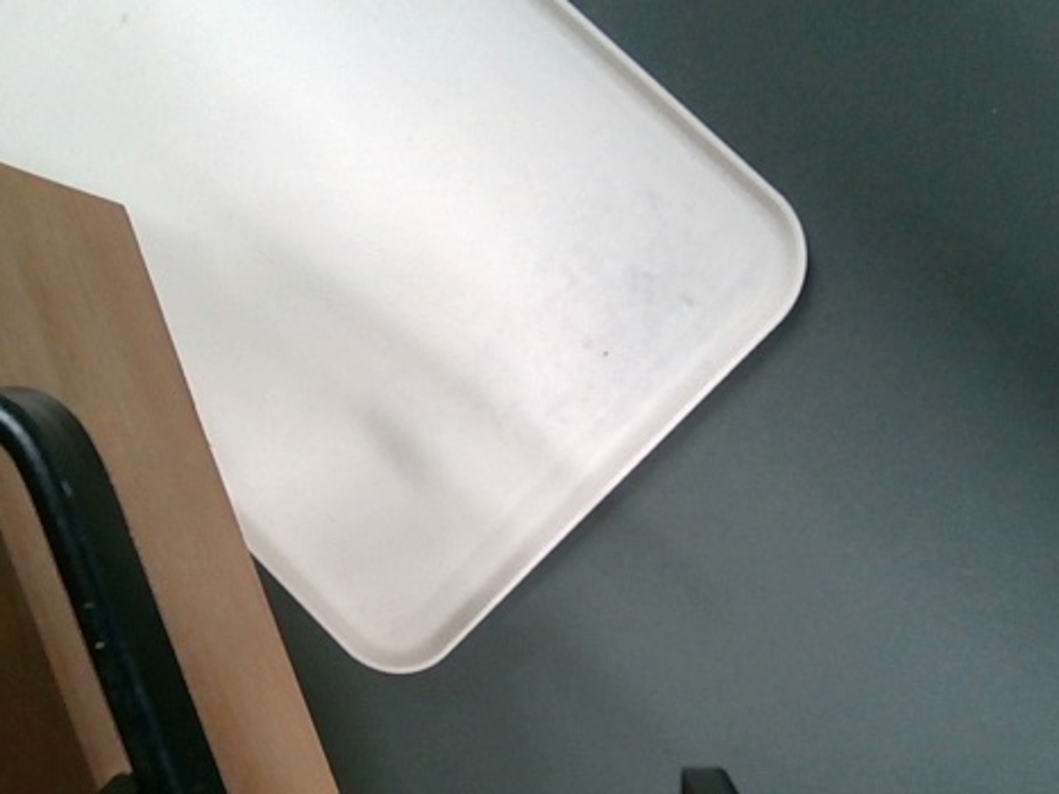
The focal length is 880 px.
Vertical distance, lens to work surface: 15 inches.
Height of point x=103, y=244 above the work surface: 7 inches.
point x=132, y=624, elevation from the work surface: 10 inches.
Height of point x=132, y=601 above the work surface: 10 inches.
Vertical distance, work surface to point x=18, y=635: 10 inches.
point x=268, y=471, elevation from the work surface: 0 inches.
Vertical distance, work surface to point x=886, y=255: 0 inches.
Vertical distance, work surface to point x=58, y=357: 8 inches.
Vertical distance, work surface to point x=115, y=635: 11 inches.
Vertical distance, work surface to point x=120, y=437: 8 inches.
